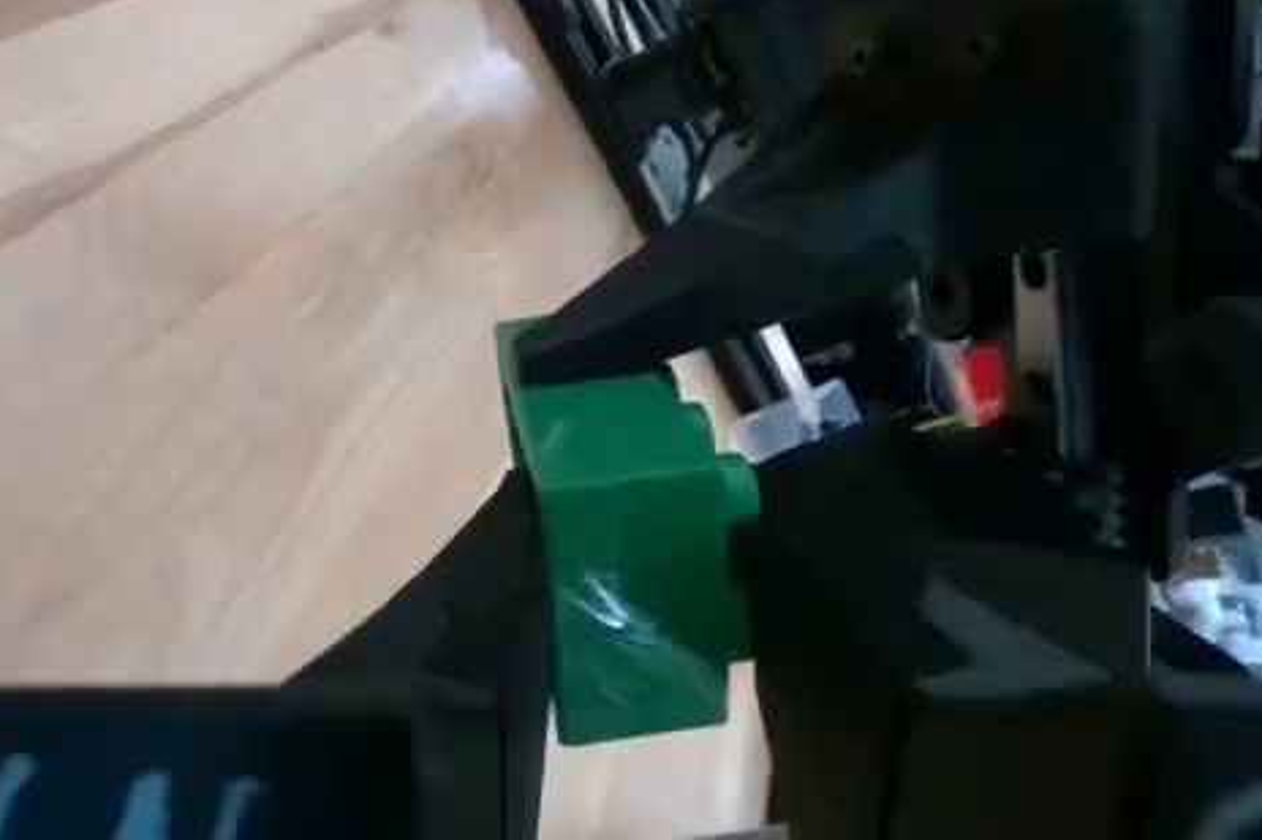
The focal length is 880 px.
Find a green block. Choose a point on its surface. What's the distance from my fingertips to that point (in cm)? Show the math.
Where the fingertips would meet: at (626, 507), depth ~ 10.9 cm
Green block: at (616, 553), depth ~ 8.9 cm
Forward = object depth - fingertip depth = 8.9 - 10.9 = -2.0 cm
Right of the fingertips ~ -0.3 cm
Down from the fingertips ~ 0.1 cm
Straight-line distance = sqrt(forward**2 + right**2 + down**2) = sqrt((-2.0)**2 + (-0.3)**2 + 0.1**2) = 2.0 cm
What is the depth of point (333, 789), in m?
0.036
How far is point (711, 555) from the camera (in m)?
0.091
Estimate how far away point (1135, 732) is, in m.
0.039
